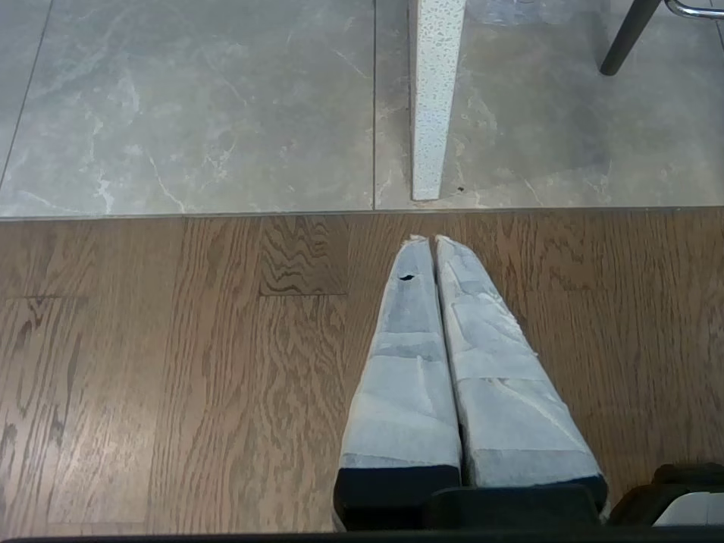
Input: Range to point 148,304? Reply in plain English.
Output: 0.753 metres.
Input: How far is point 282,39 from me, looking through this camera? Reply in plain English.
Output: Depth: 0.916 metres.
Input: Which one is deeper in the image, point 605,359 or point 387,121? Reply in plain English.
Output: point 387,121
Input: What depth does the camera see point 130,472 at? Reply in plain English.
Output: About 0.676 metres from the camera.
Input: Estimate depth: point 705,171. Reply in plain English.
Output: 0.758 metres.
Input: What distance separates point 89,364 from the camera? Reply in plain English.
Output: The camera is 0.730 metres from point 89,364.
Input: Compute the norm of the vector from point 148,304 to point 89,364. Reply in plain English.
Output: About 0.116 metres, straight-line.
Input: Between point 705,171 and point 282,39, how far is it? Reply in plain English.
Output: approx 0.762 metres
